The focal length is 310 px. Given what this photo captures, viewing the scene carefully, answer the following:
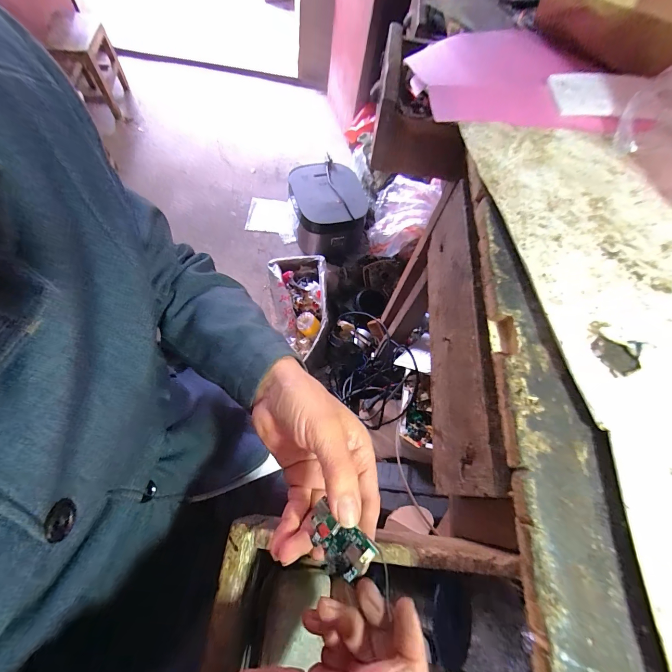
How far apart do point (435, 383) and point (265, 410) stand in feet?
0.826

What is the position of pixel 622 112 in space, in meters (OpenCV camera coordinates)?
(0.341, -0.266, 0.374)

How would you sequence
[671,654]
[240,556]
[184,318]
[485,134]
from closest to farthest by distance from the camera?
1. [671,654]
2. [240,556]
3. [184,318]
4. [485,134]

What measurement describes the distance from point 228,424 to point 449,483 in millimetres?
294

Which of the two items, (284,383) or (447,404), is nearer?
(284,383)

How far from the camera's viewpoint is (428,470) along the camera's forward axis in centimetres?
67.8

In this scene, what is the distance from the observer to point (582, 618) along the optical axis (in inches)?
6.86

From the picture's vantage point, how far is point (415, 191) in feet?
3.548

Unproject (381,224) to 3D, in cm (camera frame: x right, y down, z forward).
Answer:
(15.5, -38.0, 107.1)

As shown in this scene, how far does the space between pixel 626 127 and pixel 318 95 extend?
58.71 inches

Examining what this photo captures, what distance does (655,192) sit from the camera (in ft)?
1.111

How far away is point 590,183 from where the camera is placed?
342 millimetres

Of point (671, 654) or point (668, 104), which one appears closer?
point (671, 654)

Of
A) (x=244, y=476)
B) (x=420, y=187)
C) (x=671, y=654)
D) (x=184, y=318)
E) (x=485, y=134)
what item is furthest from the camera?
(x=420, y=187)

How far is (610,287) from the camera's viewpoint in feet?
0.915

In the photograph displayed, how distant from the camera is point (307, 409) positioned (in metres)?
0.230

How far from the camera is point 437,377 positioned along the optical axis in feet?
1.376

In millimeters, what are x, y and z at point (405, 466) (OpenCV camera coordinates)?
(155, 289, 698)

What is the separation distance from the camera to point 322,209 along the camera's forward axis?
107.5 cm

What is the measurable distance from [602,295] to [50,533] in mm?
426

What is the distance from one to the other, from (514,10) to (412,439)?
0.791 m

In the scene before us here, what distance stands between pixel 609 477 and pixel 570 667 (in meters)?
0.108

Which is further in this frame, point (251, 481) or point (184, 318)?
point (251, 481)
